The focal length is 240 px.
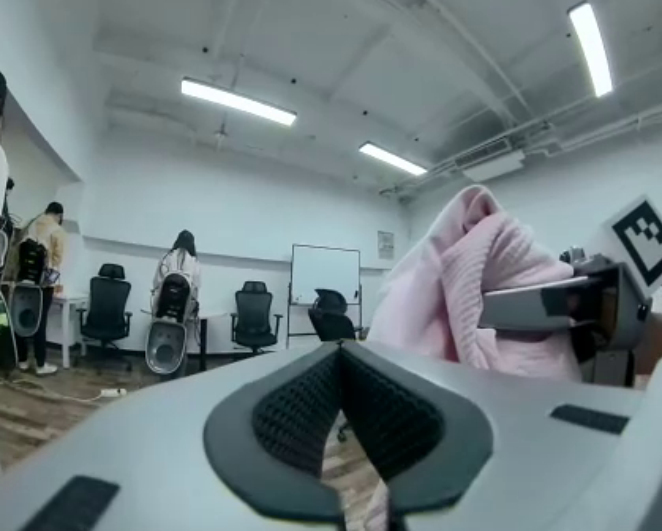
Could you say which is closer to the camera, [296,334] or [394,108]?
[394,108]

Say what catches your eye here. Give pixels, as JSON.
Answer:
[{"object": "pink garment", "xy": [460, 282]}]

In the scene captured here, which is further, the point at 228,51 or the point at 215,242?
the point at 215,242

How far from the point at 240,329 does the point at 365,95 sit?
317.1 centimetres

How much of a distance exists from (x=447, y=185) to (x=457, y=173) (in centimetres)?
32.1

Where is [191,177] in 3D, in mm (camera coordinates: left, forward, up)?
(1865, 2787, 1120)

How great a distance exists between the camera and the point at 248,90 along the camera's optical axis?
2198mm

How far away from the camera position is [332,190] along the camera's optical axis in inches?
151.13

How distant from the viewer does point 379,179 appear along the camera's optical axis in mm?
3934

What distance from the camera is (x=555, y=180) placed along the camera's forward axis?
2.419m

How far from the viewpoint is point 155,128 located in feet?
7.894

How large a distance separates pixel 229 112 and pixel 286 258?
83.12 inches

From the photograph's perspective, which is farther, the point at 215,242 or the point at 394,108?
the point at 215,242

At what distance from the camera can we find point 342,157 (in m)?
3.533

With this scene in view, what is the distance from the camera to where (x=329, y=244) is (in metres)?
3.770

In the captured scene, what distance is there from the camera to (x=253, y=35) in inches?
61.01

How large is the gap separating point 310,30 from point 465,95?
6.273 feet

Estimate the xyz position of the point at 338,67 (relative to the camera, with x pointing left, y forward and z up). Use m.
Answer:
(-0.068, 1.944, 2.021)
